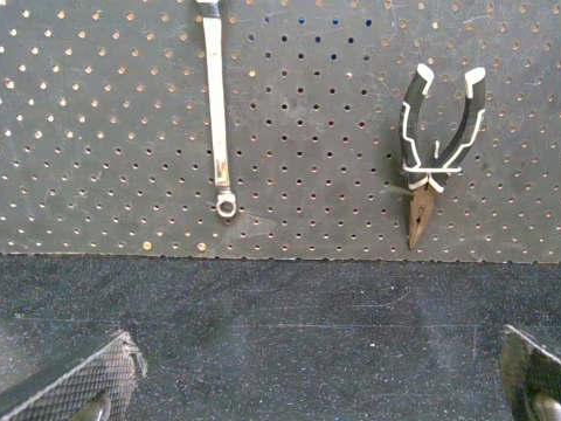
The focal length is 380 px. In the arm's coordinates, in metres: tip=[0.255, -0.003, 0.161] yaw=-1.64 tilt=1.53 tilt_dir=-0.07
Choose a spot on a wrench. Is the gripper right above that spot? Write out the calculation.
Wrench: at (220, 181)
Going straight down, the gripper lands: below the picture
Gap right in the picture ≈ -0.088 m
Gap up in the picture ≈ 0.233 m
Picture right, in the arm's axes = (cos(yaw), sin(yaw)) = (cos(-1.64), sin(-1.64)) = (-0.069, -0.998)
Picture up, in the arm's axes = (-sin(yaw), cos(yaw)) = (0.998, -0.069)
Move = gap right · picture right + gap up · picture up = -0.088 · (-0.069, -0.998) + 0.233 · (0.998, -0.069) = (0.239, 0.072) m
Target = tip + move = (0.255, -0.003) + (0.239, 0.072) = (0.494, 0.069) m
Length of the move = √(0.239² + 0.072²) = 0.250 m
Lined up (within 0.02 m)? 0.250 ≥ 0.02, so no
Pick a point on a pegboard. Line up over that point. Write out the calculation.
Pegboard: at (77, 139)
Going straight down, the gripper lands: below the picture
Gap right in the picture ≈ -0.213 m
Gap up in the picture ≈ 0.236 m
Picture right, in the arm's axes = (cos(yaw), sin(yaw)) = (cos(-1.64), sin(-1.64)) = (-0.069, -0.998)
Picture up, in the arm's axes = (-sin(yaw), cos(yaw)) = (0.998, -0.069)
Move = gap right · picture right + gap up · picture up = -0.213 · (-0.069, -0.998) + 0.236 · (0.998, -0.069) = (0.250, 0.196) m
Target = tip + move = (0.255, -0.003) + (0.250, 0.196) = (0.505, 0.193) m
Length of the move = √(0.250² + 0.196²) = 0.318 m
Already lined up (within 0.02 m)? 0.318 ≥ 0.02, so no
